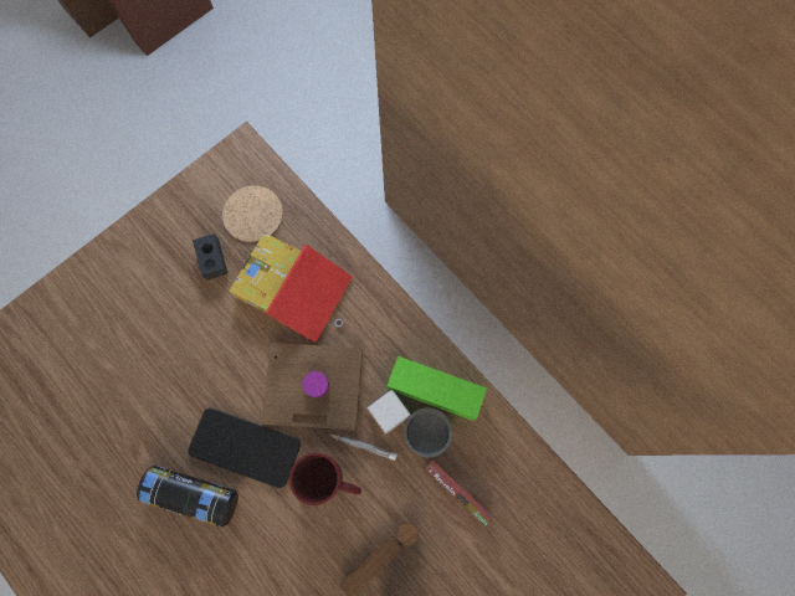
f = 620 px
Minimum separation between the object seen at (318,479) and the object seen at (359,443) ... 2.6 cm
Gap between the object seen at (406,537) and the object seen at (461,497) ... 7.0 cm
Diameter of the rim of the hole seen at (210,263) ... 1.8 cm
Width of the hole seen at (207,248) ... 1.8 cm
